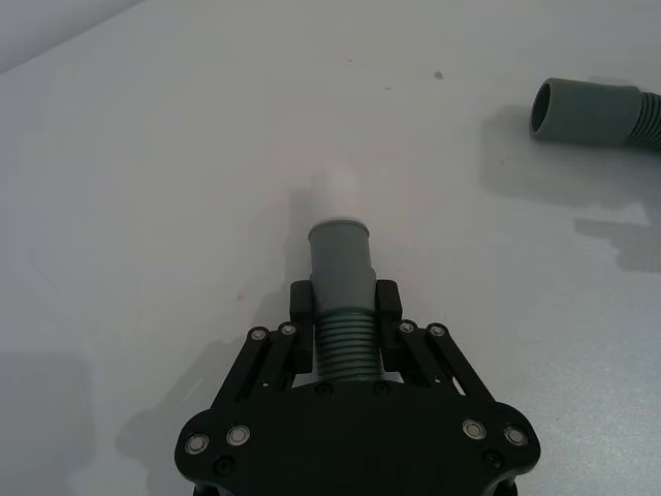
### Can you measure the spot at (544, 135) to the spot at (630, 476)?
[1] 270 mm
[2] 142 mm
2

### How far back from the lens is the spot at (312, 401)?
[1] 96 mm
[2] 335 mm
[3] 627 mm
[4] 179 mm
1

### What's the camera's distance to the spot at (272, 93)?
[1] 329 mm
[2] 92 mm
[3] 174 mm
3

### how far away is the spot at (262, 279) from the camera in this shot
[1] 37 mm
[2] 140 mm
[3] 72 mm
2

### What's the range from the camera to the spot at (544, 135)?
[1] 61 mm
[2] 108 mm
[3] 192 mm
3

